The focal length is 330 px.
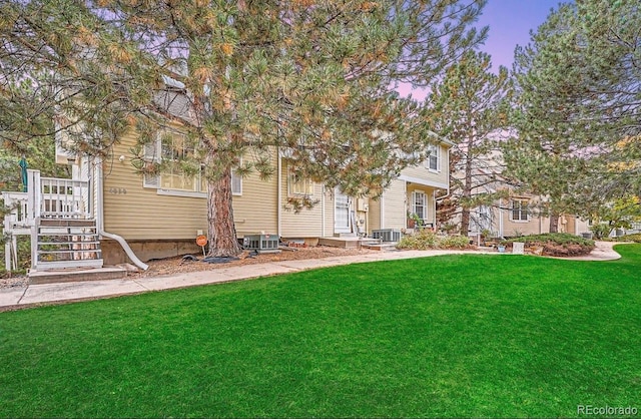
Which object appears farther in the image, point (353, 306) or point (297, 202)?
point (297, 202)

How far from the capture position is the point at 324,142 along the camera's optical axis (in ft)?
20.6

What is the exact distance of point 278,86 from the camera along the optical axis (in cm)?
411

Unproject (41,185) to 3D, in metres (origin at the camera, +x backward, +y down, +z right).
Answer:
(-6.41, -0.45, -5.39)

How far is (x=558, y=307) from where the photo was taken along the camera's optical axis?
3.91 metres

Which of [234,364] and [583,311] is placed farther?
[583,311]

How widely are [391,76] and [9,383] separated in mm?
7256

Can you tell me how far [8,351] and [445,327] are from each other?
12.2 feet

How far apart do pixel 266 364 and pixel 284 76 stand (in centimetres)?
317

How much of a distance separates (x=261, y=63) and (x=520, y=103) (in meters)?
7.74

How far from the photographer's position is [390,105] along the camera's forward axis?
642 centimetres

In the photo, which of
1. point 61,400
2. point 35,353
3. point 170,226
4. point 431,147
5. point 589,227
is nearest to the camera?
point 61,400

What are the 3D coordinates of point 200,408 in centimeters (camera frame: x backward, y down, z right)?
(-189, 113, -68)

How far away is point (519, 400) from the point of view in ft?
6.51

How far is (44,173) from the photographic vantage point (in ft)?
38.5

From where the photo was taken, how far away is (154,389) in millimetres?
2080

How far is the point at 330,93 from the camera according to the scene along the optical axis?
4.03m

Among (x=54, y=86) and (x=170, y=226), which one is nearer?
(x=54, y=86)

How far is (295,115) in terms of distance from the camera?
16.4 ft

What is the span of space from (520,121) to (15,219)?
11.8 metres

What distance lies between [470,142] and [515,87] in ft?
10.7

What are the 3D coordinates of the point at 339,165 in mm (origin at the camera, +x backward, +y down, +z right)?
(-6848, -899, 382)

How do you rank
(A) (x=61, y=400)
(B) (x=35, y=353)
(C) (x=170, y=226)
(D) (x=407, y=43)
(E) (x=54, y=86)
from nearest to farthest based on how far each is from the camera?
(A) (x=61, y=400) → (B) (x=35, y=353) → (E) (x=54, y=86) → (D) (x=407, y=43) → (C) (x=170, y=226)
